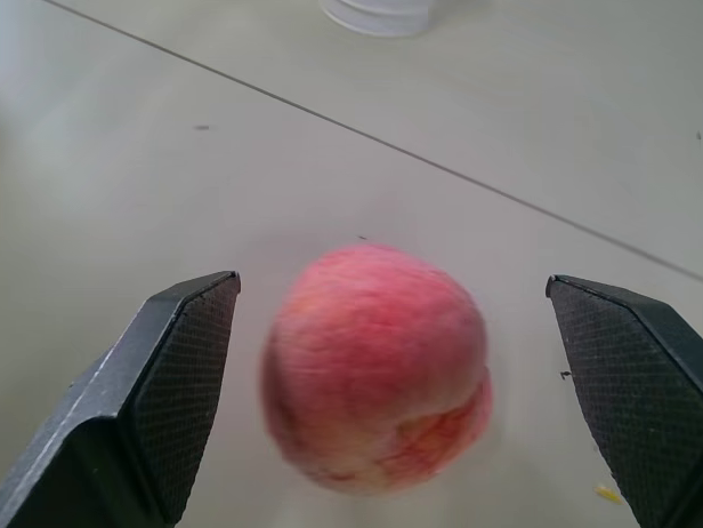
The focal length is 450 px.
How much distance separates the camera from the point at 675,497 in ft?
0.205

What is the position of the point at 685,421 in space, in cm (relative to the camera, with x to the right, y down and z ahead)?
(4.6, 2.2, 6.1)

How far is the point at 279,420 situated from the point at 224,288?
31 mm

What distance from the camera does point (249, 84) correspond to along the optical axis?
229 mm

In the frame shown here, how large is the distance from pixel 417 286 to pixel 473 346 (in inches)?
0.77

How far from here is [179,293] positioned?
7.8cm

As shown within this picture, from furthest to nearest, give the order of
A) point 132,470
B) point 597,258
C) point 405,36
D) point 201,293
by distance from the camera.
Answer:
point 405,36 > point 597,258 > point 201,293 > point 132,470

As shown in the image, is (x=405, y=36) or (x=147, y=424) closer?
(x=147, y=424)

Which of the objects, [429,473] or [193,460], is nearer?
[193,460]

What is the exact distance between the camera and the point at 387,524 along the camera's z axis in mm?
104

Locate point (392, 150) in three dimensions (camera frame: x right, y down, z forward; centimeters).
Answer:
(1.9, -5.4, 21.5)

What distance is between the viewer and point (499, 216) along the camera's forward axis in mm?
198

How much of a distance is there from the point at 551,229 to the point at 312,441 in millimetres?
152

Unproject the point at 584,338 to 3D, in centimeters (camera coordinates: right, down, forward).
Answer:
(4.6, 1.5, 8.8)

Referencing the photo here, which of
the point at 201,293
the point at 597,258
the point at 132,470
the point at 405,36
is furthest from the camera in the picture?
the point at 405,36

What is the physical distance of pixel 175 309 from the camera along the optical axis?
0.237 ft

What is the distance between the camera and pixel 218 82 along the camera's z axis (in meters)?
0.226

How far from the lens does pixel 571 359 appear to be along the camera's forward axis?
9.3 centimetres

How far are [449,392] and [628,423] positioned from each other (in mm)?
35

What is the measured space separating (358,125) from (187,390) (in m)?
0.177

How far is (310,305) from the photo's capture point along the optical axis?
0.095 metres

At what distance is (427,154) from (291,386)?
155 mm

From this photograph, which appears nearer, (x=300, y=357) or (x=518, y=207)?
(x=300, y=357)
